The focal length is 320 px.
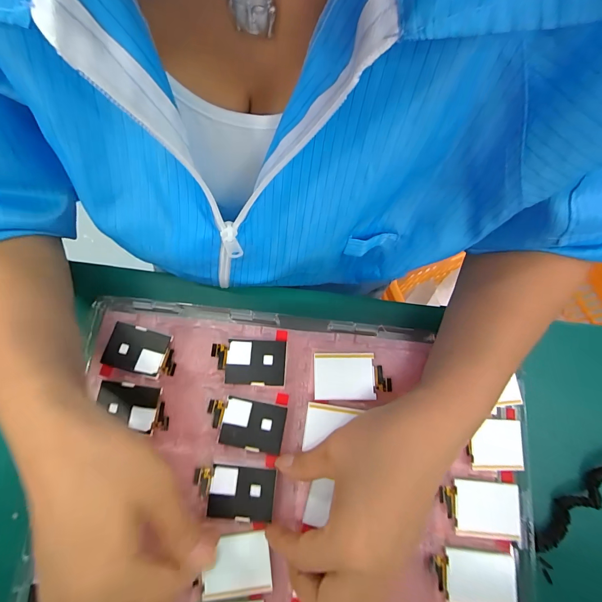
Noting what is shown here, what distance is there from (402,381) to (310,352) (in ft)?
0.243

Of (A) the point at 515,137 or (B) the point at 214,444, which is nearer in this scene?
(A) the point at 515,137

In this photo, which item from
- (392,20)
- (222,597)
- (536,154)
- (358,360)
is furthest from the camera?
(358,360)

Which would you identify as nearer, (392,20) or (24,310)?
(392,20)

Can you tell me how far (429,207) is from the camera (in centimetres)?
21.5

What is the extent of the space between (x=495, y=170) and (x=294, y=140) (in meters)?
0.110

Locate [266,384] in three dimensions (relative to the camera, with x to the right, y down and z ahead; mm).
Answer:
(-27, 64, 243)

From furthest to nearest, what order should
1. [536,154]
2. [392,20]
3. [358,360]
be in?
[358,360], [536,154], [392,20]

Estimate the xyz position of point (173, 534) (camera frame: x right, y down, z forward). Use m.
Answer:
(-0.068, 0.125, 0.170)

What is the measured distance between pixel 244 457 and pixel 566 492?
0.260m

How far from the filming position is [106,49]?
11.3 cm

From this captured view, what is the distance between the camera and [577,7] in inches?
4.10

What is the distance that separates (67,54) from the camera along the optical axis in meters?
0.109

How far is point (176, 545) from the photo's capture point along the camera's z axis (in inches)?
6.69

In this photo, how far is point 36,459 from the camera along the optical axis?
5.99 inches

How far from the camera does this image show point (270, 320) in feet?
0.862

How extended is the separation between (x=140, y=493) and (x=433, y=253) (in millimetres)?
233

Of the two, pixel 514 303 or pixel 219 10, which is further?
pixel 514 303

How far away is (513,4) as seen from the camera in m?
0.108

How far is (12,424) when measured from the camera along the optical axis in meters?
0.165

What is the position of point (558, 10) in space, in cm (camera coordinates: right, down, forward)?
(8.6, -9.8, 10.6)

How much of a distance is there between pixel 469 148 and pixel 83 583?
287 millimetres

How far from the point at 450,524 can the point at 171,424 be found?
0.685ft
